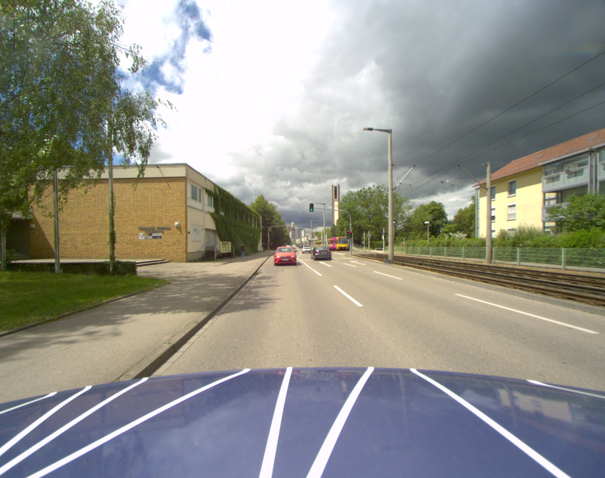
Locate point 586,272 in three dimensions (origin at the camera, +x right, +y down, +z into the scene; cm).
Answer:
(1332, 159, 1204)

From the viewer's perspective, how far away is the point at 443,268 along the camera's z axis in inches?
619

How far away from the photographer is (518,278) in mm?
11484

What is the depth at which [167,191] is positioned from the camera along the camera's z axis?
19541mm

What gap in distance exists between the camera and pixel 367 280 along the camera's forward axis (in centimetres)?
1058

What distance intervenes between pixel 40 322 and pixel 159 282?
5.24 meters

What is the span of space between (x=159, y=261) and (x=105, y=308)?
1459 centimetres

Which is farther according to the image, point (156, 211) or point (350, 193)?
point (350, 193)

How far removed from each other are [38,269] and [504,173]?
41.0 meters

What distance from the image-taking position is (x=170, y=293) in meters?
7.72

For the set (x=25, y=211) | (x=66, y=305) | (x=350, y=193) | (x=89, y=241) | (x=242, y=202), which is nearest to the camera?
(x=25, y=211)

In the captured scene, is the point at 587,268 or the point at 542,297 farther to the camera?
the point at 587,268

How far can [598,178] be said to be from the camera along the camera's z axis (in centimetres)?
1913

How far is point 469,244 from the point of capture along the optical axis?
923 inches

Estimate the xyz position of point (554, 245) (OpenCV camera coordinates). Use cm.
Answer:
(1541, 47, 1568)

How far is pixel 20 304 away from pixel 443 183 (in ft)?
70.5

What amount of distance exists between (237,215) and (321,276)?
2515cm

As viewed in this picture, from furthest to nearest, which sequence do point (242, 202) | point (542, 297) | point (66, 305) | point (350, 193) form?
point (350, 193) > point (242, 202) > point (542, 297) > point (66, 305)

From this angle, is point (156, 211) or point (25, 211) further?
point (156, 211)

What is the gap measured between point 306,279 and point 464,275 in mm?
8258

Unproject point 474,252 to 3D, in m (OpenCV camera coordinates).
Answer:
(15.53, 1.24, 22.78)

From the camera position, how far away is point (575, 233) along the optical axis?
47.7ft

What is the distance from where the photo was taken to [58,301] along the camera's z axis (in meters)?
5.94
